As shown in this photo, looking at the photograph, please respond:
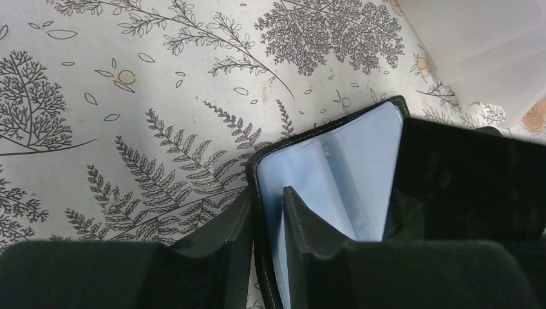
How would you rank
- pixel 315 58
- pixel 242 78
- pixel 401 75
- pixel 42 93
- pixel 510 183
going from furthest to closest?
pixel 401 75 → pixel 315 58 → pixel 242 78 → pixel 42 93 → pixel 510 183

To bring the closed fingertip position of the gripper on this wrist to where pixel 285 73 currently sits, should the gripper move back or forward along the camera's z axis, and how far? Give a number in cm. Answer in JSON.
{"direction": "forward", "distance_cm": 2.1}

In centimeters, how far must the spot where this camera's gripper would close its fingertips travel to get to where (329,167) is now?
4.3

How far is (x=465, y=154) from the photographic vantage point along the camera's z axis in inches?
4.07

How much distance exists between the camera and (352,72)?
0.190 metres

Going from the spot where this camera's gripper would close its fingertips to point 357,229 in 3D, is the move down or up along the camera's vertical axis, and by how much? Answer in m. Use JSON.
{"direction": "down", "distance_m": 0.026}

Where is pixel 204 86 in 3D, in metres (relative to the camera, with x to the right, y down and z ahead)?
(-0.038, -0.038, 0.150)

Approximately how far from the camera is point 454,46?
202 millimetres

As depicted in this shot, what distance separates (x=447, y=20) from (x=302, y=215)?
0.620ft

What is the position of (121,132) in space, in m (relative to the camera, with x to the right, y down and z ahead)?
(-0.073, -0.012, 0.132)

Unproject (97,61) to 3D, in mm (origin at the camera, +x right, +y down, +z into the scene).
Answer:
(-85, -46, 131)

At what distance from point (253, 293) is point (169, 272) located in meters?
0.123

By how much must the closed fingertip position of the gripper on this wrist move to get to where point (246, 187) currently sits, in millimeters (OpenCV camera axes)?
(-13, -2, 4)

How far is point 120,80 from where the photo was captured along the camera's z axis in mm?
134

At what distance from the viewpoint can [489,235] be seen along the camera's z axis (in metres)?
0.103

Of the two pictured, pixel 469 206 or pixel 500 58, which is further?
pixel 500 58

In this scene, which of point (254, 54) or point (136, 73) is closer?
point (136, 73)

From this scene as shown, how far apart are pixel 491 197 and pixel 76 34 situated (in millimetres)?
190

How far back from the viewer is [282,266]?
0.148 metres

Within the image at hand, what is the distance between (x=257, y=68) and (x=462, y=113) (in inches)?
7.26

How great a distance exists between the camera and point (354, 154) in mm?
175

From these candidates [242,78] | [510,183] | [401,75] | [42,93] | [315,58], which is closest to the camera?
[510,183]

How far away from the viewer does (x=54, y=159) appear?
0.121m

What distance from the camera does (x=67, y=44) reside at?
12.7 cm

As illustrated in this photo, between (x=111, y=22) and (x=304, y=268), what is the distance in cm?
14.6

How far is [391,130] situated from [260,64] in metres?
0.097
